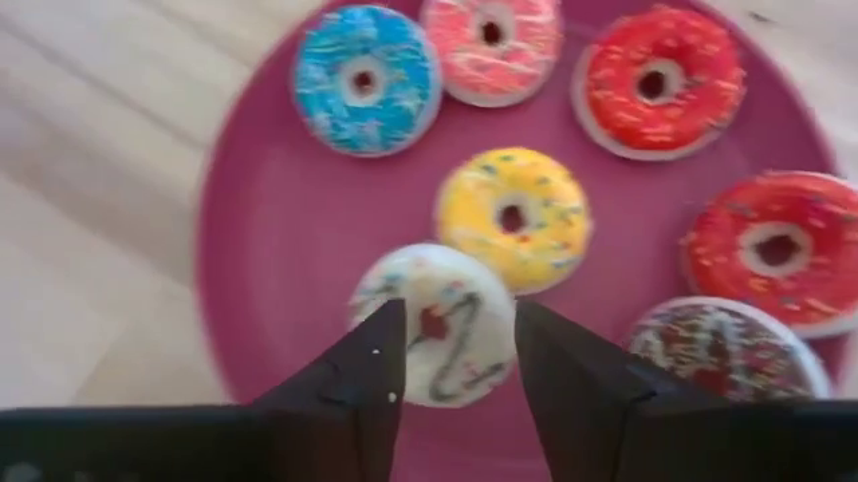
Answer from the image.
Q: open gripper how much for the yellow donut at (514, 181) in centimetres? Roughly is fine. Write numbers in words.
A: five centimetres
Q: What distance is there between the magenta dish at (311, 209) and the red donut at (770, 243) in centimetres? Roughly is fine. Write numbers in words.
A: fifteen centimetres
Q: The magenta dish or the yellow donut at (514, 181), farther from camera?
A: the magenta dish
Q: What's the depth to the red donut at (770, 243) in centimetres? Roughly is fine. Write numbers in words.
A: thirteen centimetres
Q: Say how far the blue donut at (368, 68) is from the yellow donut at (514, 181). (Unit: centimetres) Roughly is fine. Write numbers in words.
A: six centimetres
